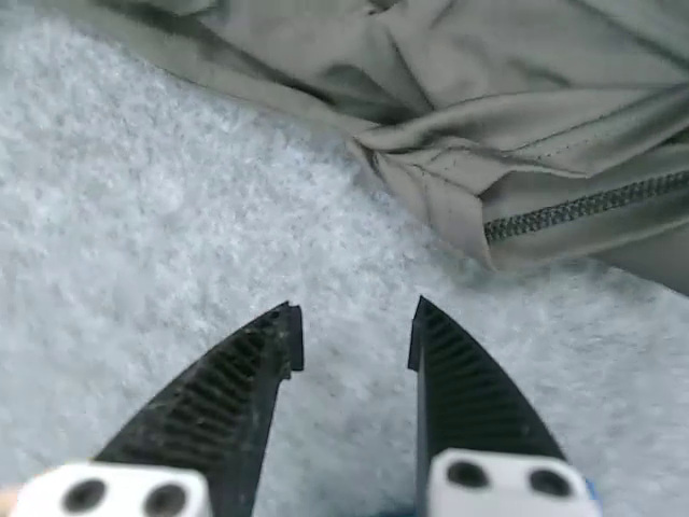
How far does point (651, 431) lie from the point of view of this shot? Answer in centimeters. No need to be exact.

Approximately 22cm.

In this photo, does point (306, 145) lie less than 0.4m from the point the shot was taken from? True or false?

True.

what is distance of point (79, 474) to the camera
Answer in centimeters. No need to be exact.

Approximately 7cm.

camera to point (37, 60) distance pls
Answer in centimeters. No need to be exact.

Approximately 16cm.

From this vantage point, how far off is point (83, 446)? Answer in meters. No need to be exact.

Approximately 0.22m.

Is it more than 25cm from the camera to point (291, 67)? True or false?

False.

